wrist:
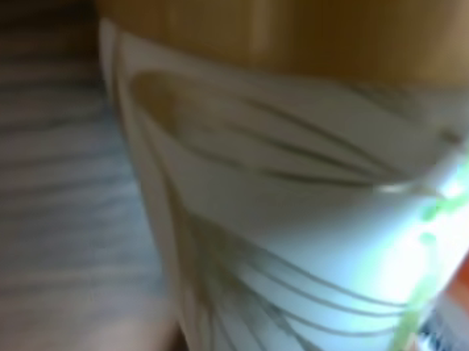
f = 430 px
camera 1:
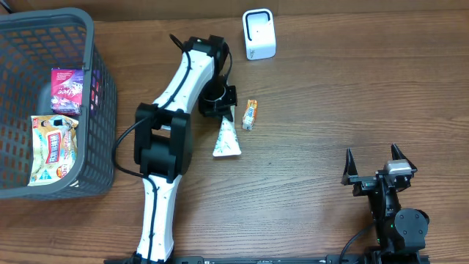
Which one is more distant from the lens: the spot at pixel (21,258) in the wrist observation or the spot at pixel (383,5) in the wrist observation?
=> the spot at pixel (21,258) in the wrist observation
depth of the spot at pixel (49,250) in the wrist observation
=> ~100 mm
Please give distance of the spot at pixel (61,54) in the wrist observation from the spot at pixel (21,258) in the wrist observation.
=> ~52 mm
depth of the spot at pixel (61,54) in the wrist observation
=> ~73 mm
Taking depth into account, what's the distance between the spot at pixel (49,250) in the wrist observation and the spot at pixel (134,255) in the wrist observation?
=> ~19 mm
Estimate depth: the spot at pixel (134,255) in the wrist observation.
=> ~105 mm
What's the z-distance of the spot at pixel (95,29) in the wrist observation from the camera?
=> ~71 mm
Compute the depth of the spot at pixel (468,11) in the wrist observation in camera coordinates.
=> ~70 mm
